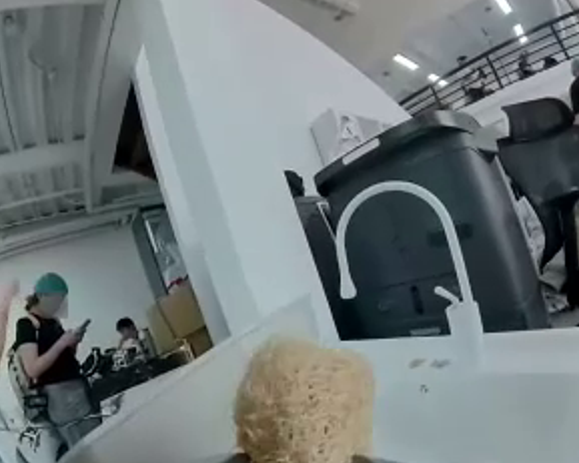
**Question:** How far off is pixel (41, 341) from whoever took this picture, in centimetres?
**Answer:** 134.5 cm.

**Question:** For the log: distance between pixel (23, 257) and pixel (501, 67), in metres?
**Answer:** 7.859 m.

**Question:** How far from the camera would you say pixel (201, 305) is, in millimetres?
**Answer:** 1623 mm.

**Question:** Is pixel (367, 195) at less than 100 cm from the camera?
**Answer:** Yes.

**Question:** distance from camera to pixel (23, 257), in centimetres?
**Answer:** 290.8 cm.

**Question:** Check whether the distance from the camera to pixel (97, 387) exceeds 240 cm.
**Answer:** No.

